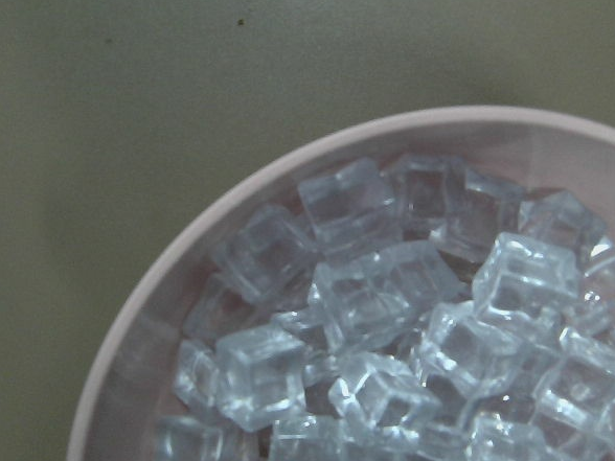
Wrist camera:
### What's the camera depth reading for point (48,213)?
Looks like 20.3 centimeters.

### How far does the camera sit from point (477,247)?
It's roughly 16.1 centimeters from the lens.

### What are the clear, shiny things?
Clear cubes that look like ice

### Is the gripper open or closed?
The gripper isn't visible, so I can't tell whether it's open or closed.

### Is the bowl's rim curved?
Yes, the bowl's rim is curved.

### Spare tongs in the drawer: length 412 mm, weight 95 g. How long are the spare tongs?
The spare tongs are 412 mm long.

### How far off is the ice @ (385,322) from whoever took this picture?
15.6 centimeters or so.

